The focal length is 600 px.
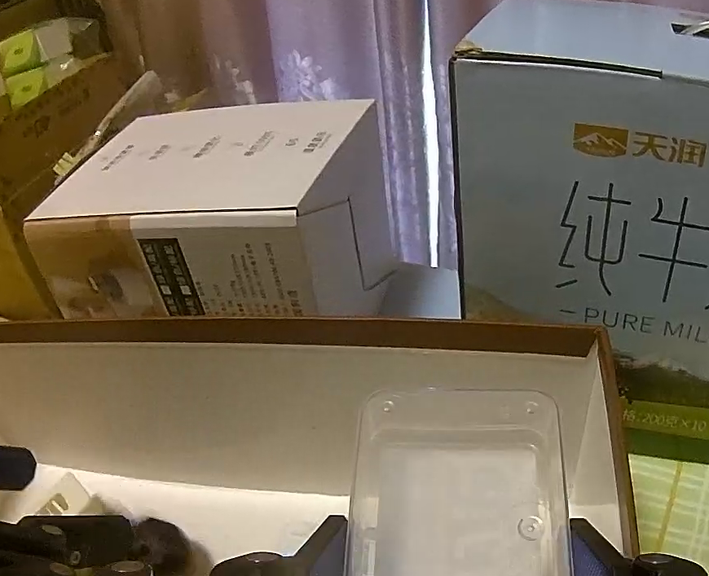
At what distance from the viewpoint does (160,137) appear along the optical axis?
367 mm

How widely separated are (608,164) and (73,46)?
3.974 feet

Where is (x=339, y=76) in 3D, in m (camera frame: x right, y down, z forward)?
(-0.047, -0.481, 1.337)

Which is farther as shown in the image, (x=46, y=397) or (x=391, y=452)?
(x=46, y=397)

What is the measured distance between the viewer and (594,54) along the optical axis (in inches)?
7.35

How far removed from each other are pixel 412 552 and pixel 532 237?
0.484 ft

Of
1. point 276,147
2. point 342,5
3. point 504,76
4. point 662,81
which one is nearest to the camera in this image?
point 662,81

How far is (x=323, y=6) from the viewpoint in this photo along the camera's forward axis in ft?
4.088

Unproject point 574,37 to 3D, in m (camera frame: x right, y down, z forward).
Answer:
(0.076, -0.095, 0.202)

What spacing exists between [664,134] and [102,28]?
5.598 ft

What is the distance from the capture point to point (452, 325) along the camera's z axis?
21.3 cm

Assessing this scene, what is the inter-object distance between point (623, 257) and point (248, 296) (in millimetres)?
175

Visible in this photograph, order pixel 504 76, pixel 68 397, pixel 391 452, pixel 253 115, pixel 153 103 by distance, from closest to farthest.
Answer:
pixel 391 452 → pixel 504 76 → pixel 68 397 → pixel 253 115 → pixel 153 103

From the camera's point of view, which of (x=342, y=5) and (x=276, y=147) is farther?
(x=342, y=5)

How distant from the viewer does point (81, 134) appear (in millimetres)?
1018

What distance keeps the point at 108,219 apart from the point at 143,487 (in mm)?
146

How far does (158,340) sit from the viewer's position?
246mm

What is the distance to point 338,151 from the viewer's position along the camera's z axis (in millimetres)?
306

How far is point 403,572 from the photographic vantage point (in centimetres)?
11.5

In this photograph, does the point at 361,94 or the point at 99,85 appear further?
the point at 361,94

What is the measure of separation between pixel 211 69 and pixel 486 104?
1392 mm

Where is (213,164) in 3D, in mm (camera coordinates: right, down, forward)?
(-75, -67, 316)

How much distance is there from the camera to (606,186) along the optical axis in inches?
8.04
